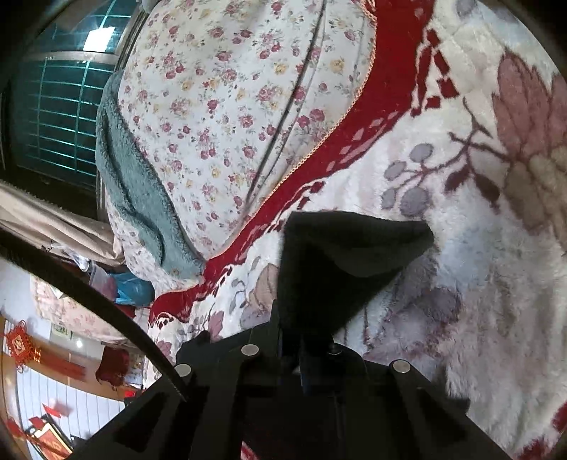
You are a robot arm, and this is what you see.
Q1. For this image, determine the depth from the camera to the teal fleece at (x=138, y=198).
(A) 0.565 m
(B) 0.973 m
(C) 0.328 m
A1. A

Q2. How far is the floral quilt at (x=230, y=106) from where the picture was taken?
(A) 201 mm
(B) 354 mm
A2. B

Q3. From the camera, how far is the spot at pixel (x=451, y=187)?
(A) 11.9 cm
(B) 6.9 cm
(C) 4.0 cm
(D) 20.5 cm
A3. A

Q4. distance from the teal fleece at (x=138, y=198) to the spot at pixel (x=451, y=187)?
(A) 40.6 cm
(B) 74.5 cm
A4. B

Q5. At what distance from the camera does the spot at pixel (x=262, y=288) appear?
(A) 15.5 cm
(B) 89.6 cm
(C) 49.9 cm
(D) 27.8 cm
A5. D

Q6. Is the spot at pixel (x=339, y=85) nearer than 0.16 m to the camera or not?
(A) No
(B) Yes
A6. A

